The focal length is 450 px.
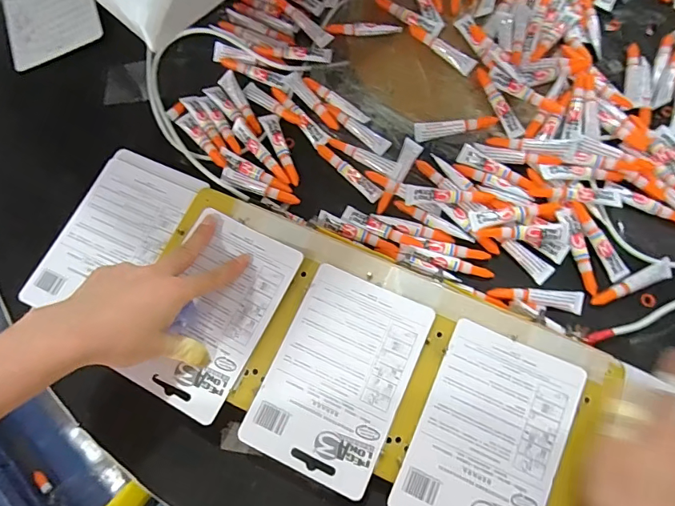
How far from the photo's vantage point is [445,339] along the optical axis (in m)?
0.39

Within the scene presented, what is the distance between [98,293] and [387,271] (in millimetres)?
235

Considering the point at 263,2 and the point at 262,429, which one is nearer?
the point at 262,429

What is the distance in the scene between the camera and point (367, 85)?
20.34 inches

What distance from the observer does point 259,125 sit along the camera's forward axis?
0.50 m

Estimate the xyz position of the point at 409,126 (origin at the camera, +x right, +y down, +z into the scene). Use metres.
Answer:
(0.080, -0.141, 0.502)

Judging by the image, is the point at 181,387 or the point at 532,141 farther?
the point at 532,141

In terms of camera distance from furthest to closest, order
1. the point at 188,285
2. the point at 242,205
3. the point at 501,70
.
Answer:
the point at 501,70 → the point at 242,205 → the point at 188,285

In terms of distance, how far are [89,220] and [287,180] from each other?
20.5cm

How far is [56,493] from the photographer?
0.60m

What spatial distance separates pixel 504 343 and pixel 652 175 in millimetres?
254

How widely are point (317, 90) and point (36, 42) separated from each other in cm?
35.7

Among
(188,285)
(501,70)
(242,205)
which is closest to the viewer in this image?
(188,285)

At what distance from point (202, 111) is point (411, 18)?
0.874 feet

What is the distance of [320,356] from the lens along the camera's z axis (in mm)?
390

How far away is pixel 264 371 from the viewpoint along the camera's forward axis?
1.276 feet

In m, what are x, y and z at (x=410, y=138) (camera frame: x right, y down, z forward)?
(0.078, -0.122, 0.483)

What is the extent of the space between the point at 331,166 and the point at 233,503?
0.33 meters

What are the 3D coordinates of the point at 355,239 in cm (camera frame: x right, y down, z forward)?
(1.8, -1.3, 45.3)

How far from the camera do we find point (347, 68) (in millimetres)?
523

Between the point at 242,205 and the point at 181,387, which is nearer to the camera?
the point at 181,387

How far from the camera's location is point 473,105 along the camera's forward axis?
0.50m

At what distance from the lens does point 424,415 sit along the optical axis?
37.2cm
